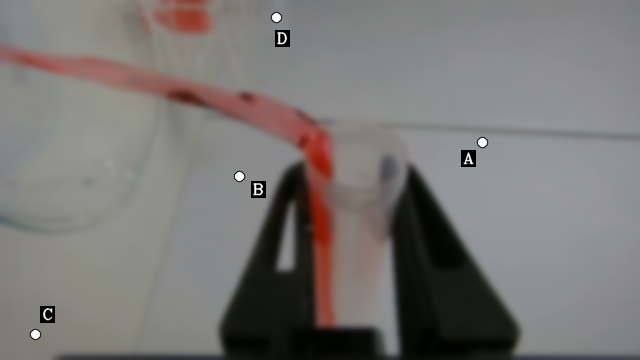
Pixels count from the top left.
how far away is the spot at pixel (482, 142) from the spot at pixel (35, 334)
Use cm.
44.4 cm
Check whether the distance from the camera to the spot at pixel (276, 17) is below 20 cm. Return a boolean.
false
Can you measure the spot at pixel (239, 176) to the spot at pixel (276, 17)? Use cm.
17.9 cm
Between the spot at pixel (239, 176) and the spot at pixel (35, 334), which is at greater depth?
the spot at pixel (239, 176)
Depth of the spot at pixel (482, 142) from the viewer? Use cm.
40.0 cm
